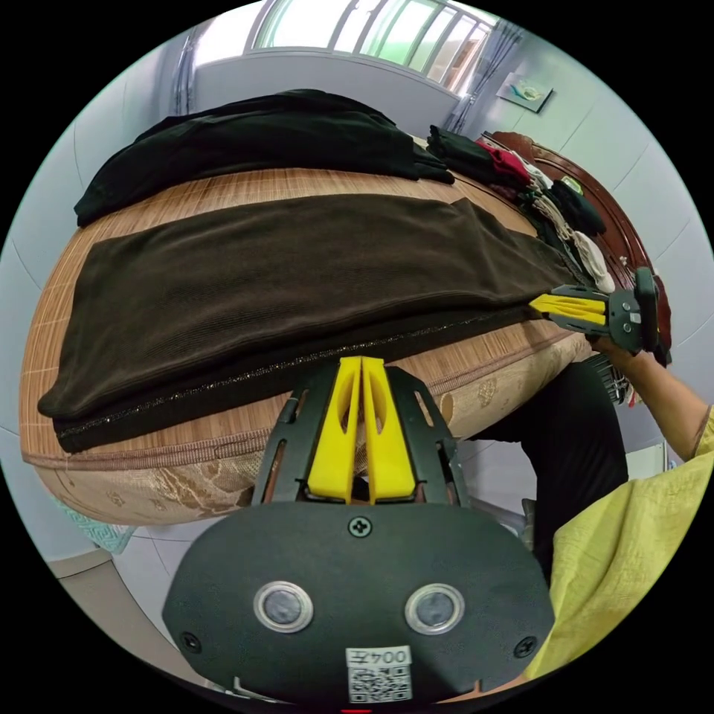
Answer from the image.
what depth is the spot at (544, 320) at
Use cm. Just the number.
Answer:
37.6
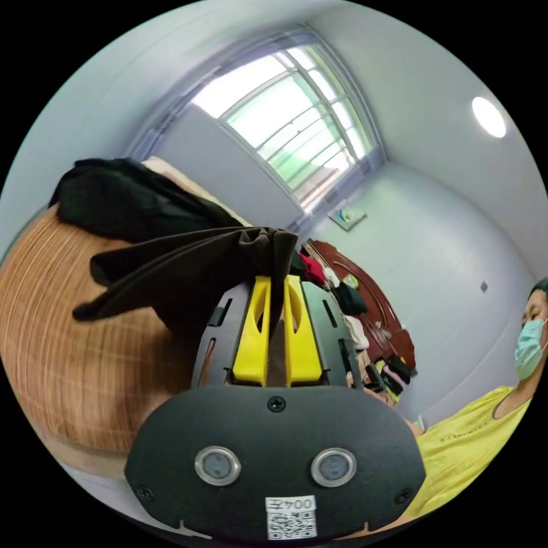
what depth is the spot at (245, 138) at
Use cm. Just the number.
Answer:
188.1
